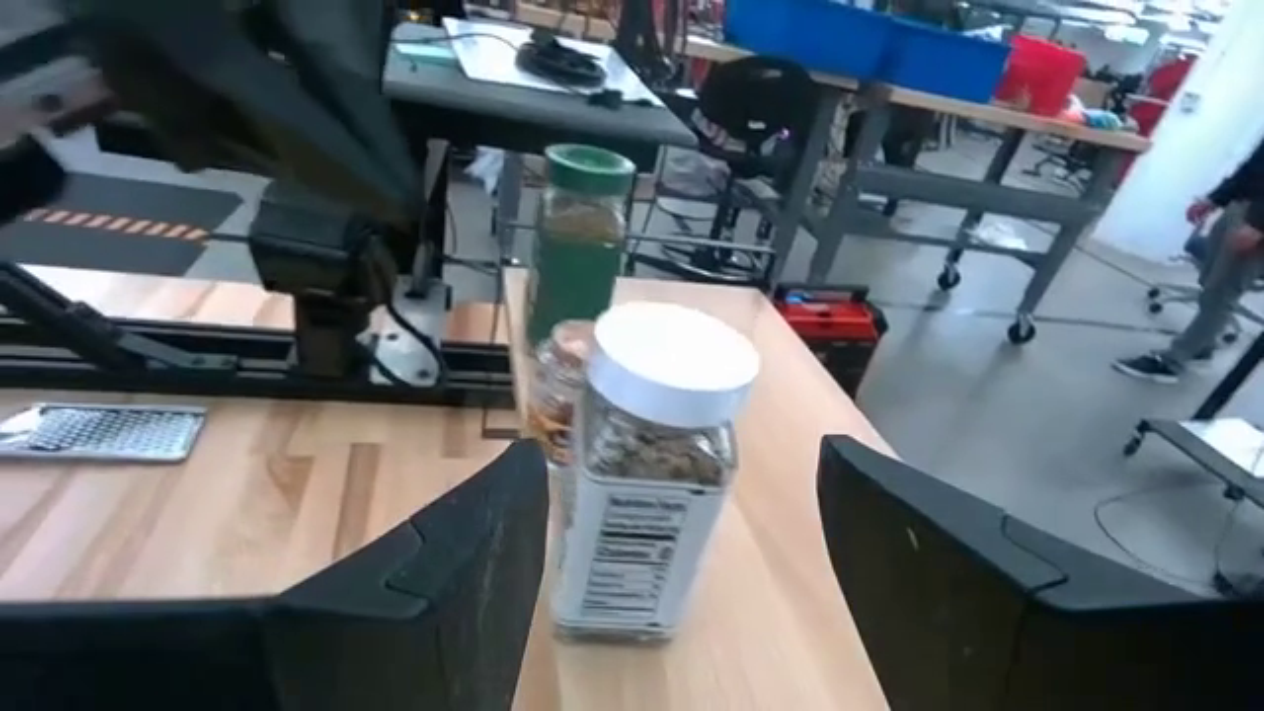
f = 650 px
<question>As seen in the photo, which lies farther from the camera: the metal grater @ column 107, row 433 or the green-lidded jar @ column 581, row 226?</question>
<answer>metal grater</answer>
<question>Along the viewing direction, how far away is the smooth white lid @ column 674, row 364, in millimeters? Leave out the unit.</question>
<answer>167</answer>
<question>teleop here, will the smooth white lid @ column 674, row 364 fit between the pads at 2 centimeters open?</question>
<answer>nope</answer>
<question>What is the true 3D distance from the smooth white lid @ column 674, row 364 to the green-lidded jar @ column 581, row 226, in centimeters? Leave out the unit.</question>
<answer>16.6</answer>
